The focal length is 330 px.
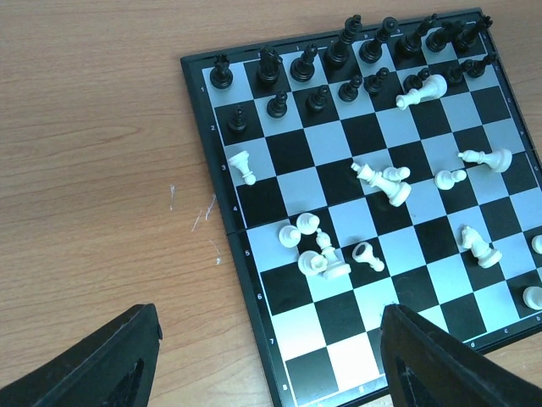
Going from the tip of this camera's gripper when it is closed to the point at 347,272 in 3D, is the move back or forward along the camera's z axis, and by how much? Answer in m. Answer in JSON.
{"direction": "forward", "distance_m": 0.134}

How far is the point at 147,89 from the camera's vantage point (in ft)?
0.864

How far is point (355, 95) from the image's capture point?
26.5cm

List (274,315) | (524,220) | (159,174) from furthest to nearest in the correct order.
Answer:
(524,220) → (159,174) → (274,315)

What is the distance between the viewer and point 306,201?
0.250 meters

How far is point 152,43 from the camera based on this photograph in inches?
10.64

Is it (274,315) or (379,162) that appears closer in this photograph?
(274,315)

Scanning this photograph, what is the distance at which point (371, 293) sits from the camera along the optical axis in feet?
0.807

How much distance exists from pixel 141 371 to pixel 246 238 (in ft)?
0.521

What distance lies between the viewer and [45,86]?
0.827ft

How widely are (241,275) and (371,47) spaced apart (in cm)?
20.8

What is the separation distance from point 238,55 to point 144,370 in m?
0.241

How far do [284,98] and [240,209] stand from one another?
8.8cm

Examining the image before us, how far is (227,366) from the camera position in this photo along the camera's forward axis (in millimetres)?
238

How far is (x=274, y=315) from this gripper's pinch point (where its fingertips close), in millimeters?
145

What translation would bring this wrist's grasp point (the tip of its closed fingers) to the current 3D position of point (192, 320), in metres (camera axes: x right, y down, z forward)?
(-0.055, 0.050, 0.145)

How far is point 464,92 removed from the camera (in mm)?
287

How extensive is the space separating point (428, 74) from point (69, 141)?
11.10 inches

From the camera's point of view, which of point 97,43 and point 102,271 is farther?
point 97,43

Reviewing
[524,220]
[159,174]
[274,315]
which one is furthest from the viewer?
[524,220]

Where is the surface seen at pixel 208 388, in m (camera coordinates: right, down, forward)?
(-0.042, 0.131, 0.234)

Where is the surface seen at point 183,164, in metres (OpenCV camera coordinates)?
(-0.066, -0.032, 0.258)

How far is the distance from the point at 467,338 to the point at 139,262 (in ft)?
0.834

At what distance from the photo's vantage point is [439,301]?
253mm

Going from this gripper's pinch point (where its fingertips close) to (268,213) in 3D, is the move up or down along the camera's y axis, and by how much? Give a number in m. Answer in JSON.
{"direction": "up", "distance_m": 0.028}

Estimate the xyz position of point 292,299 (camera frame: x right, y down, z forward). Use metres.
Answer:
(0.018, 0.068, 0.237)

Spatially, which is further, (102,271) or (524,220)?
(524,220)
